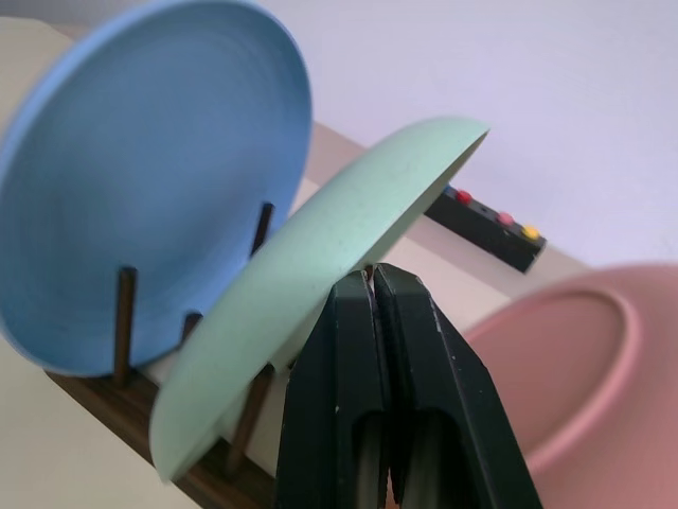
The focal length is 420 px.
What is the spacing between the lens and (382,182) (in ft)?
0.353

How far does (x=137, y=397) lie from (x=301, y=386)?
0.614 feet

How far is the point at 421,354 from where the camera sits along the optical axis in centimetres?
6.3

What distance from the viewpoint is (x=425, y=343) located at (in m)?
0.066

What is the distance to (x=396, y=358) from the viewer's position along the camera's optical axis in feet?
0.218

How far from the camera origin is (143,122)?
6.93 inches

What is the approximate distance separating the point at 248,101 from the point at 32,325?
146 millimetres

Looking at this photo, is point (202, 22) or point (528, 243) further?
point (528, 243)

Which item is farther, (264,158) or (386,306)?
(264,158)

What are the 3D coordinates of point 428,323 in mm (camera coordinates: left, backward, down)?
(-16, -69, 12)

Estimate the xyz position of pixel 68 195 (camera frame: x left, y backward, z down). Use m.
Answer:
(0.101, -0.159, -0.023)

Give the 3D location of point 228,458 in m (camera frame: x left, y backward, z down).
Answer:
(0.049, -0.196, 0.096)

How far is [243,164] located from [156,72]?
3.45 inches

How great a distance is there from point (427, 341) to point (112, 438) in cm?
20.2

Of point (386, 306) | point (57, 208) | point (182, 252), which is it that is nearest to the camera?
point (386, 306)

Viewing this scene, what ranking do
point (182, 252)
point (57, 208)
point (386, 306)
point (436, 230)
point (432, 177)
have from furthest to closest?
point (436, 230)
point (182, 252)
point (57, 208)
point (432, 177)
point (386, 306)

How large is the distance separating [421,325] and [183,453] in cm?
7.7

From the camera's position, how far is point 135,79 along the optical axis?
0.158 metres

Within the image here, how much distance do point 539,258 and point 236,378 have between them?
0.513m

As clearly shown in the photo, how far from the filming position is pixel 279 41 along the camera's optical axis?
0.210 metres

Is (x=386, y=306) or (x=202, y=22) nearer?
(x=386, y=306)

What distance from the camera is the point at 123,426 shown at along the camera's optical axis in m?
0.206

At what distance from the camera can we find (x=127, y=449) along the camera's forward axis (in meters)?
0.204
